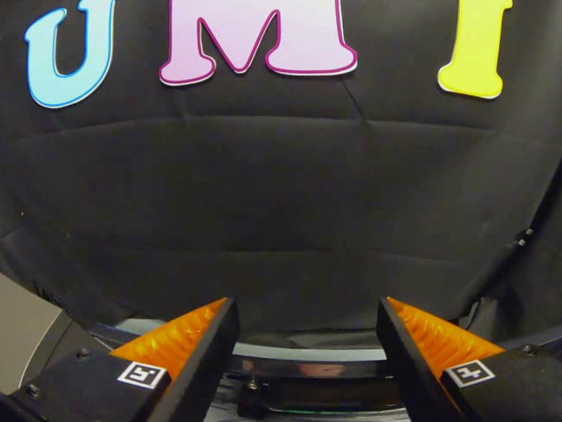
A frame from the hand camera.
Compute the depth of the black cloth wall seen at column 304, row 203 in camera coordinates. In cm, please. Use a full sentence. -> The depth of the black cloth wall seen at column 304, row 203 is 58.5 centimetres.
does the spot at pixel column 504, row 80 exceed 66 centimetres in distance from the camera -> No
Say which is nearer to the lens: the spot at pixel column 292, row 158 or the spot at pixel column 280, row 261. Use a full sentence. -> Depth-wise, of the spot at pixel column 292, row 158 and the spot at pixel column 280, row 261, the nearer is the spot at pixel column 292, row 158.
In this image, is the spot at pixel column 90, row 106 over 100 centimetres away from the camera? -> No
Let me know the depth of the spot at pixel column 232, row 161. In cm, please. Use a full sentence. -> The z-distance from the camera to the spot at pixel column 232, row 161 is 54.5 centimetres.
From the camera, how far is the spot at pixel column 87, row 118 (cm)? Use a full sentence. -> From where the picture was taken, the spot at pixel column 87, row 118 is about 49.9 centimetres away.
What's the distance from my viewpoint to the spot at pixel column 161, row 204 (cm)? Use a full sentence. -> Looking through the camera, the spot at pixel column 161, row 204 is about 61.5 centimetres away.
